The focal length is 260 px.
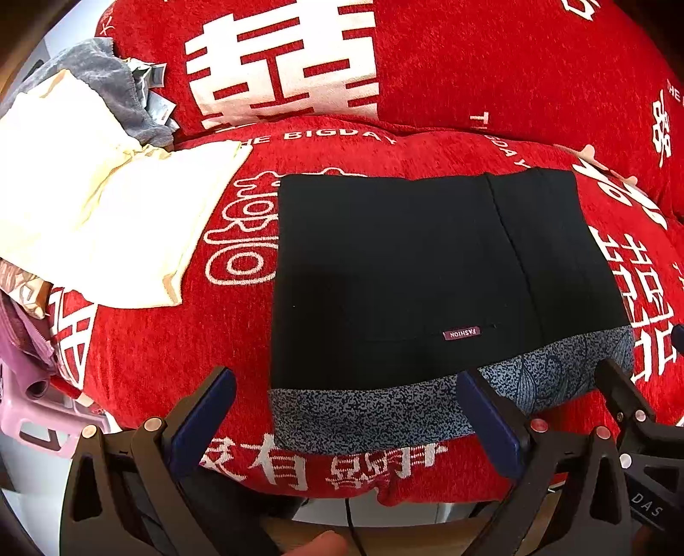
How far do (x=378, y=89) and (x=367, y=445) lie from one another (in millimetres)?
479

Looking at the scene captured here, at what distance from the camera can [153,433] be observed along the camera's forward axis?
0.06m

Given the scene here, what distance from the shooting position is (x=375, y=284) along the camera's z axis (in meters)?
0.16

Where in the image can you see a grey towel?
(107, 81)

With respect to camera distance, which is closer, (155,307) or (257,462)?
(257,462)

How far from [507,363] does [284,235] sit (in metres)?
0.16

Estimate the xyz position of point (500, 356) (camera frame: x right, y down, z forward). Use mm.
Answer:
(87, 36, 126)

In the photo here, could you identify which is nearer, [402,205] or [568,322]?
[568,322]

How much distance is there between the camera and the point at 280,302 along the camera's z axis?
158 mm

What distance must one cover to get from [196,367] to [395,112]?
47.1cm

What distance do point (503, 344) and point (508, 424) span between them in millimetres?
75

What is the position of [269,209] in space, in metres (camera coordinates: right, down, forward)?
(-0.078, -0.085, 0.260)

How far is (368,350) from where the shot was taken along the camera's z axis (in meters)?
0.14

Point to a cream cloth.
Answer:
[98, 214]

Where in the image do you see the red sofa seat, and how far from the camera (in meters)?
(171, 342), 0.197 meters

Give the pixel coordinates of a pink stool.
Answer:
(38, 411)

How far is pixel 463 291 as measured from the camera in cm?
14.9

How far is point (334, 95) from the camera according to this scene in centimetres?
36.1

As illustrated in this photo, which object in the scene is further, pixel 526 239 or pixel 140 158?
pixel 140 158

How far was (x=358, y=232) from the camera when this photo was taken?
0.17m

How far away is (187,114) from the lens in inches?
14.62

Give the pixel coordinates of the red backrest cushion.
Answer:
[470,64]

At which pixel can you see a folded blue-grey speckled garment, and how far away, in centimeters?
[385,411], 12.2 centimeters
